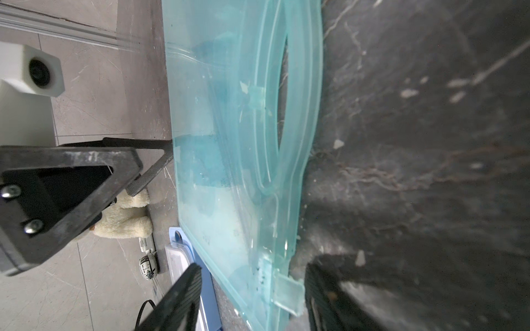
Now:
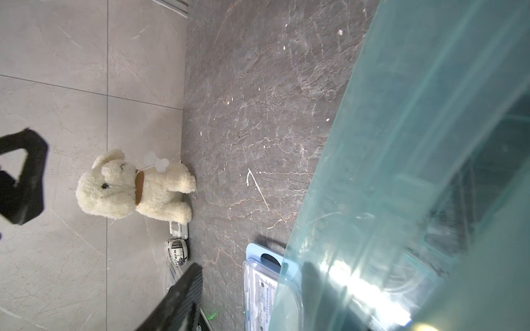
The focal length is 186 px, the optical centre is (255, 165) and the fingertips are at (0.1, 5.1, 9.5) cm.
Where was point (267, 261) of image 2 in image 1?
[177, 237]
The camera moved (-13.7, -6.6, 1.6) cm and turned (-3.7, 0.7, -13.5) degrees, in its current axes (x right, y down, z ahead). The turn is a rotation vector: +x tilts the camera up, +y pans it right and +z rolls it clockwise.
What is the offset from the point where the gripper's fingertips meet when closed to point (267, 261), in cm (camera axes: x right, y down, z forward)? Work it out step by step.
Same point in image 1: (177, 237)
Lens distortion: small
With the camera's turn undone = (177, 237) rotated by (3.7, -0.7, 13.5) degrees = (163, 204)
Parallax in x = 163 - 267 = -104 px
Pixels from centre = 163 - 255 = -92 px
Depth = (focal length × move right - pixels from centre × move ahead) / parallax = (186 × (-13.7) - (-92) × 1.6) / (-104) = (-2548.2 - (-147.2)) / (-104) = -2401 / (-104) = 23.1 cm
Right of the camera ≈ 1.5 cm
Down from the camera ≈ 11.1 cm
Offset = (right, down, depth) - fingertips = (1.5, 11.1, 23.1) - (0.1, 5.1, 9.5) = (1.4, 6.0, 13.6) cm
If I closed now, would that point be between the fingertips? no
